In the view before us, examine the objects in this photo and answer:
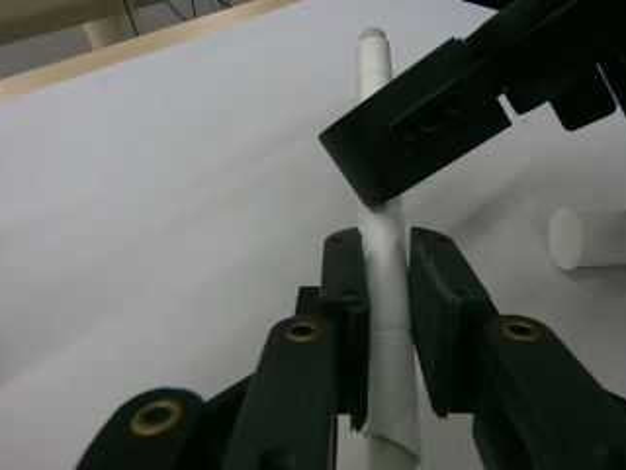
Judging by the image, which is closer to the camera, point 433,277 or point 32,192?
point 433,277

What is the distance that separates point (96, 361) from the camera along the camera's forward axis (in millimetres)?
169

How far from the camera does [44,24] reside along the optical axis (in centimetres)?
138.2

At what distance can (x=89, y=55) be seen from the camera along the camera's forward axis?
0.427 m

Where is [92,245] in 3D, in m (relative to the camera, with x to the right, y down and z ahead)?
(-0.105, 0.005, 0.214)

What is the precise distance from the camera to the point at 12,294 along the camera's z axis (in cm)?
19.6

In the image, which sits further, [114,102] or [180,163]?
[114,102]

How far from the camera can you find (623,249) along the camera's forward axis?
16.2 cm

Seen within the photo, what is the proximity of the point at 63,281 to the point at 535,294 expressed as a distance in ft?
0.679

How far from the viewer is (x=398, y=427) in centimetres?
7.9

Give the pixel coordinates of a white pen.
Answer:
[372,85]

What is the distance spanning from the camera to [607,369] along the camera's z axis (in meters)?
0.146

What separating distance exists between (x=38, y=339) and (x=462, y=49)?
18.7cm

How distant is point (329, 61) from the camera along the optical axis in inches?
13.30

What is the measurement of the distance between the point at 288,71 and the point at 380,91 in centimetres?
25.6

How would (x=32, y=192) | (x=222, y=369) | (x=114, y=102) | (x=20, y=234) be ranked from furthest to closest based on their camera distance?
(x=114, y=102)
(x=32, y=192)
(x=20, y=234)
(x=222, y=369)

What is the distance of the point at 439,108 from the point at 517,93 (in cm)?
1.8

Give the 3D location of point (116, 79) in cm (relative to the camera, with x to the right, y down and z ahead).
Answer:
(-15.0, -12.0, 34.0)
